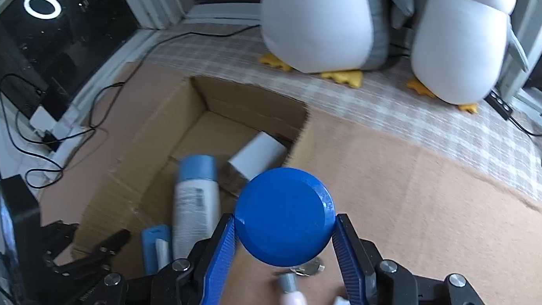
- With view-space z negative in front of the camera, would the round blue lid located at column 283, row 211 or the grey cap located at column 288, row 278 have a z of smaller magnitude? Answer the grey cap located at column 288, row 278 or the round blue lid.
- The round blue lid
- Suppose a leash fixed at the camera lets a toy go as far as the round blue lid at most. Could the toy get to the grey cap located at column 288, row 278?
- No
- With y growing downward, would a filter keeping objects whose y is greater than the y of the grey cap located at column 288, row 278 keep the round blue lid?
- No
